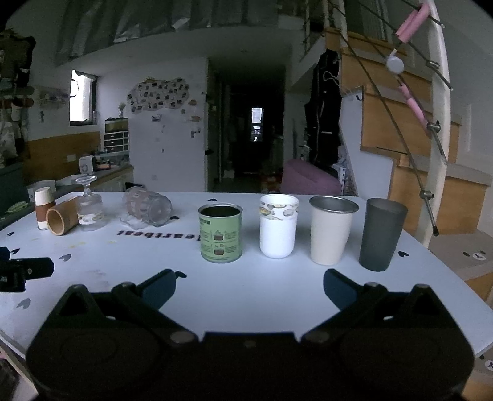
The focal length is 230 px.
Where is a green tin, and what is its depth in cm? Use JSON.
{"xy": [220, 232], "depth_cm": 35.2}
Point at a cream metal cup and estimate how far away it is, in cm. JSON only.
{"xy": [331, 234], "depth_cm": 33.9}
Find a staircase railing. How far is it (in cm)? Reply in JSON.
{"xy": [431, 123], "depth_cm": 38.6}
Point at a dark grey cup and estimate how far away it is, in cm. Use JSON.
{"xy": [380, 236], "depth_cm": 32.1}
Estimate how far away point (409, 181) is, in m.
0.552
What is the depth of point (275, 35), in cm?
169.6
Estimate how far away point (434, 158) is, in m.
0.414
